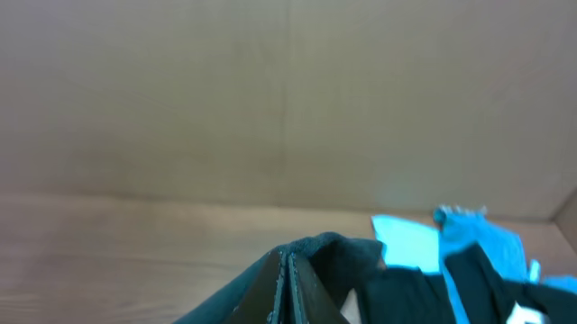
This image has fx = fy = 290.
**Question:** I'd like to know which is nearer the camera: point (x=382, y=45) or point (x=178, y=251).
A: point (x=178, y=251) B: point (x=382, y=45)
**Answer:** B

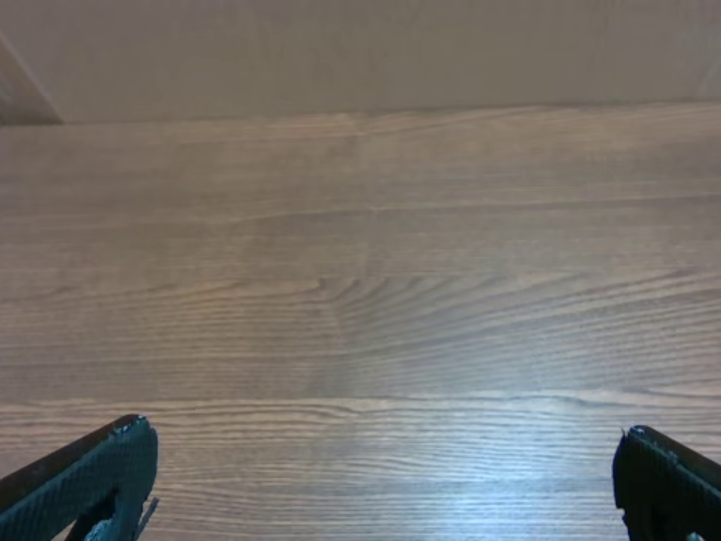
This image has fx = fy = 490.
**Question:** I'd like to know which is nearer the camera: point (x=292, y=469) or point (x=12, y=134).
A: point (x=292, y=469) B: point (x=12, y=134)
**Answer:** A

